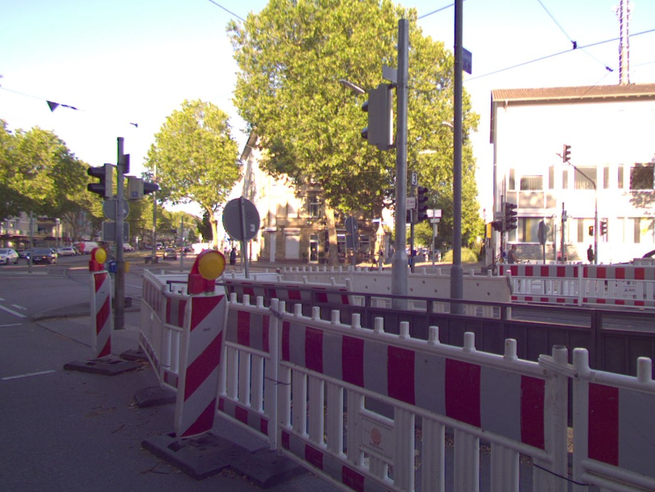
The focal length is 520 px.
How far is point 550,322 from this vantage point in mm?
10584

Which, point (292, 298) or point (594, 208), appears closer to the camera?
point (292, 298)

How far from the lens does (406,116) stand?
4922mm

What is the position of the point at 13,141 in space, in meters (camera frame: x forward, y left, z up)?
(68.38, 38.26, 12.58)

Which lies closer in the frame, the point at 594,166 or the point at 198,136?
the point at 594,166

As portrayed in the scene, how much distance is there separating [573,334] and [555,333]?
0.31 metres

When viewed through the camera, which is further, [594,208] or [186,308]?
[594,208]

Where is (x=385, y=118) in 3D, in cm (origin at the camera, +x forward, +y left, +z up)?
(500, -57, 120)

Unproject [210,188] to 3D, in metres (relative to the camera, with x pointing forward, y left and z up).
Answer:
(62.51, 13.48, 6.59)

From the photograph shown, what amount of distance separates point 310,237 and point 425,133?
16641mm

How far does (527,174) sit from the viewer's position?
36496mm

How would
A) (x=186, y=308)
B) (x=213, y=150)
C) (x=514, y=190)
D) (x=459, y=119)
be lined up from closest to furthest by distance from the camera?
(x=459, y=119)
(x=186, y=308)
(x=514, y=190)
(x=213, y=150)

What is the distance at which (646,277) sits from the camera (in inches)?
412

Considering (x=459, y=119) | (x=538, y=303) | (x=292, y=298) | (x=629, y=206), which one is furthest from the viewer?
(x=629, y=206)

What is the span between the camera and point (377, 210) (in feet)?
163

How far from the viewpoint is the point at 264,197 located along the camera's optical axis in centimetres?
5652

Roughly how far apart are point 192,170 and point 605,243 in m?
46.0

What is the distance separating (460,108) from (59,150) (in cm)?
7996

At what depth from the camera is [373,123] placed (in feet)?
16.5

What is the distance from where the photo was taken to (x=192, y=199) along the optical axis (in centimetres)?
6105

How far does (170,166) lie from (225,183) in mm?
12274

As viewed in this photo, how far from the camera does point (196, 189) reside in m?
63.1

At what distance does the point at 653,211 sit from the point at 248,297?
125 ft
